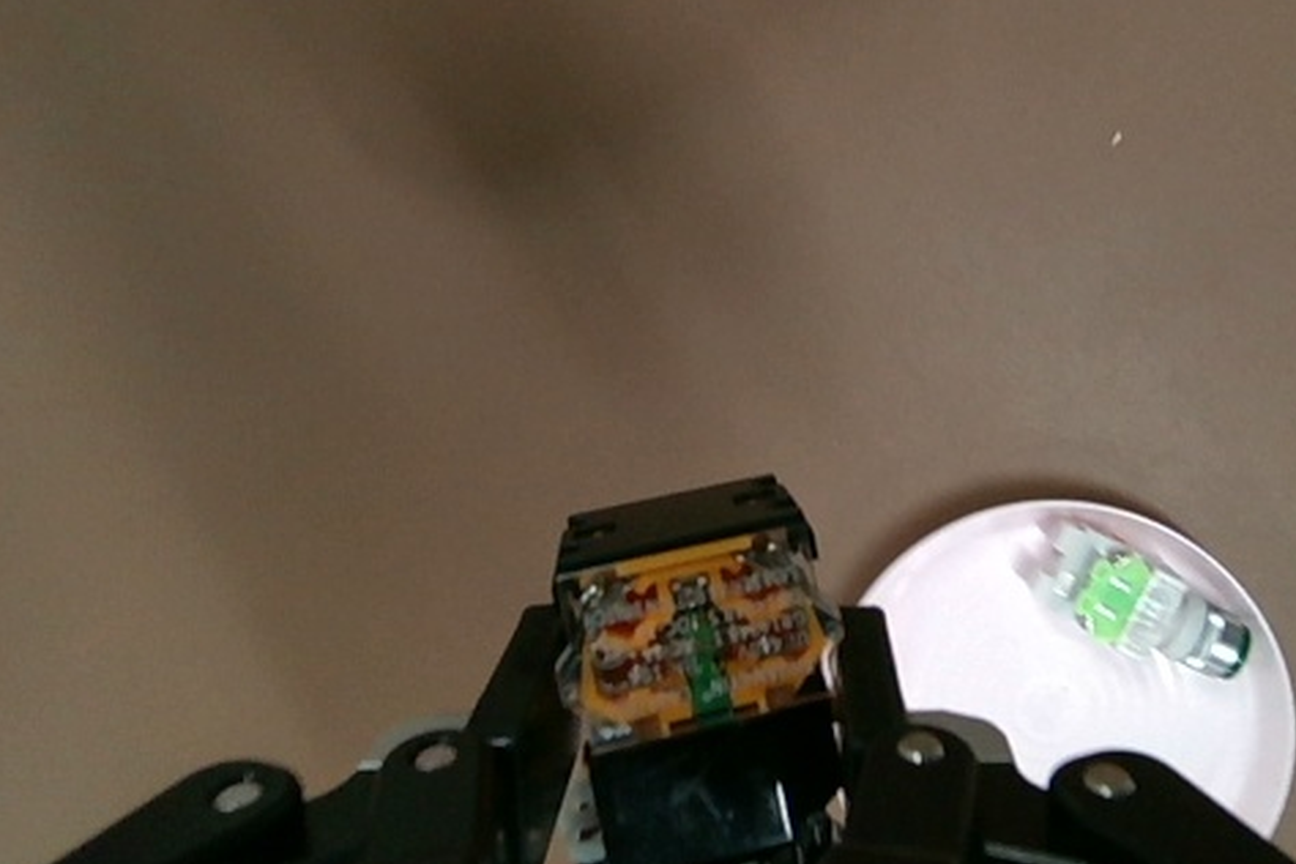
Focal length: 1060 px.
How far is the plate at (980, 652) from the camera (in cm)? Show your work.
Physical span ≈ 17.3 cm
Opposite edges: (862, 599), (1292, 694)
Apparent span = √((1292 - 862)² + (694 - 599)²) = 440 px
Distance = focal length × physical span / apparent span = 1060 × 17.3 / 440 = 41.7 cm
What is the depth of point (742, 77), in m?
0.440
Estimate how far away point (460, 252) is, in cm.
45.1
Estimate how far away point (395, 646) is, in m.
0.458
